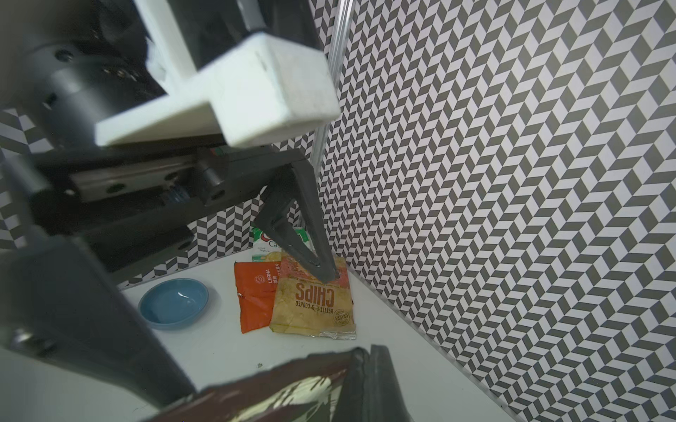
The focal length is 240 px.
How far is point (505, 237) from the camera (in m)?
0.503
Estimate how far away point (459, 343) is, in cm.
60.1
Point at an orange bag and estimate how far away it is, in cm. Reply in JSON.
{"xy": [257, 276], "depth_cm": 64.0}
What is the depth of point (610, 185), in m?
0.389
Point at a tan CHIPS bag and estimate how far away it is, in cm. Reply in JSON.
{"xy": [313, 305], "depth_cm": 61.2}
